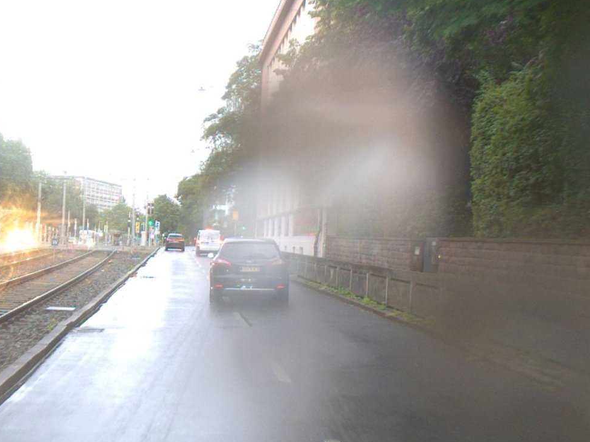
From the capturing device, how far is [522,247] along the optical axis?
18.6 meters

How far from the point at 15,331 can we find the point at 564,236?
904 centimetres

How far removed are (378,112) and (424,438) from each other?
75.9 feet

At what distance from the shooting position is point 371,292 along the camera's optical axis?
2266 cm

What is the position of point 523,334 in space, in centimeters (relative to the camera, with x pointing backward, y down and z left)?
(-1275, 139, -291)

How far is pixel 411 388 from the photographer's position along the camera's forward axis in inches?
402

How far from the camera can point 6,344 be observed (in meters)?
12.3

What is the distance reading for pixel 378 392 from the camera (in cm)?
977

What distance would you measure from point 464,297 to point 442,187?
540 inches

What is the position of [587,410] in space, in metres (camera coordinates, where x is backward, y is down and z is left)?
(-9.18, 1.66, -2.68)

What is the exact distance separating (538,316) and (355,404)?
13.3 feet

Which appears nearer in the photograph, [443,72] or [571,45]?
[571,45]

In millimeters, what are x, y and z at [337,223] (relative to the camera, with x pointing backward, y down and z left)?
(-43100, 116, -1825)

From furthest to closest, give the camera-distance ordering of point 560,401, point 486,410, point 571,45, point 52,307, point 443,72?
point 443,72 > point 52,307 > point 571,45 > point 560,401 > point 486,410

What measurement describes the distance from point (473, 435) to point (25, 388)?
4386 mm

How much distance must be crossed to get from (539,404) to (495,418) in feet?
3.34

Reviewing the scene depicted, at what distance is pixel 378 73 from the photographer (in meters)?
26.7

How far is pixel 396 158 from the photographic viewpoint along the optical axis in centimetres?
3138

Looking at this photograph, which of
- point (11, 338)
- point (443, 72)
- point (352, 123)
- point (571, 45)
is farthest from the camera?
point (352, 123)

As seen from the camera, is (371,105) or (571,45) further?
(371,105)

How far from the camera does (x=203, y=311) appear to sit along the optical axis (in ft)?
62.8

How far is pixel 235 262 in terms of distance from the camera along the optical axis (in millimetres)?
21034

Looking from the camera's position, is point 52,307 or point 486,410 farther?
point 52,307
